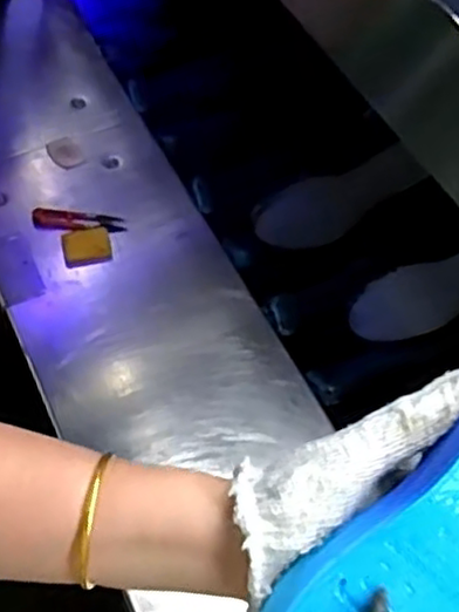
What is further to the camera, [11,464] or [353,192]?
[353,192]

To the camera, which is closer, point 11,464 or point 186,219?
point 11,464

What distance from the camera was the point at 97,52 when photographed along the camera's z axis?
3.318ft

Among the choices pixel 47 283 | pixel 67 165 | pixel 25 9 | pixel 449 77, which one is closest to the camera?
pixel 449 77

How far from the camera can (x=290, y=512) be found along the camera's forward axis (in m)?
0.334

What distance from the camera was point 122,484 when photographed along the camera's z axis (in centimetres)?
35.4

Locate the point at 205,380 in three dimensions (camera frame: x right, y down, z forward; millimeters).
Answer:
(-24, 71, 759)

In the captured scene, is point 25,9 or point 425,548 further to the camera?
point 25,9

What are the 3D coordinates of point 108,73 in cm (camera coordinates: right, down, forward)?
(-16.0, -30.6, 99.9)

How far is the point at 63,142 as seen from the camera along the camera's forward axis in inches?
36.22

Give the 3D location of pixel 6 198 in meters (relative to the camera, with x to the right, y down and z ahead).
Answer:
(-0.255, -0.123, 0.867)

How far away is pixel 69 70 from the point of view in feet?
3.286

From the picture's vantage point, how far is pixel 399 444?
337 mm

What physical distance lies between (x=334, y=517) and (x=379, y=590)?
3.5 cm

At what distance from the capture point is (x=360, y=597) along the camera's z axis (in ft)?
1.100

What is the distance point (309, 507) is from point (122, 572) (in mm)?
94

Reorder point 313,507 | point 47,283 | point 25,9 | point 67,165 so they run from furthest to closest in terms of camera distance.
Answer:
1. point 25,9
2. point 67,165
3. point 47,283
4. point 313,507

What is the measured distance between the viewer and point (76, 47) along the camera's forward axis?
1018mm

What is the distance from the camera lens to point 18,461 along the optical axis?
352 mm

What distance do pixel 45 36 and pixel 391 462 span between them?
880mm

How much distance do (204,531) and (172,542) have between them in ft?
0.050

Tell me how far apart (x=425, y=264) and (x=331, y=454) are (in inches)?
22.89

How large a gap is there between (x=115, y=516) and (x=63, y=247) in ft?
1.713
